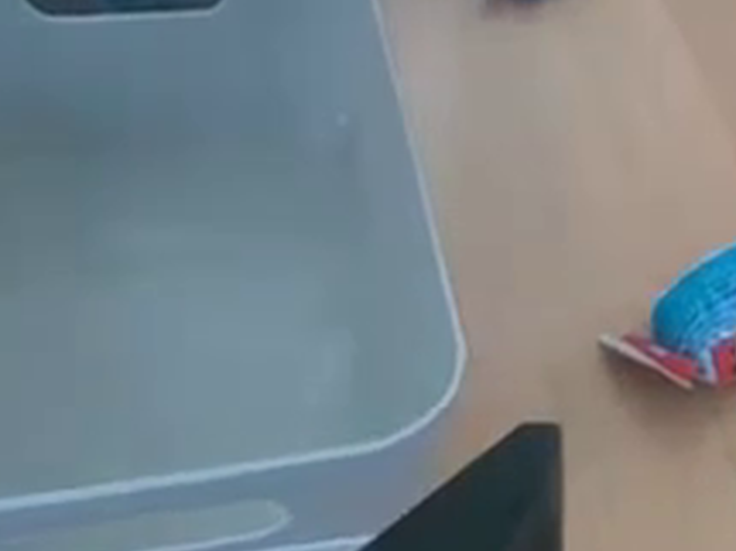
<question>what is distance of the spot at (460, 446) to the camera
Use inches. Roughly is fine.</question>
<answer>12 inches</answer>
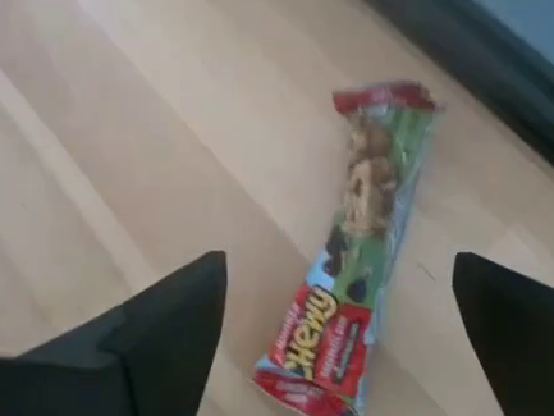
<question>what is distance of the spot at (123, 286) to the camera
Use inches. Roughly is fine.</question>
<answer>6 inches</answer>
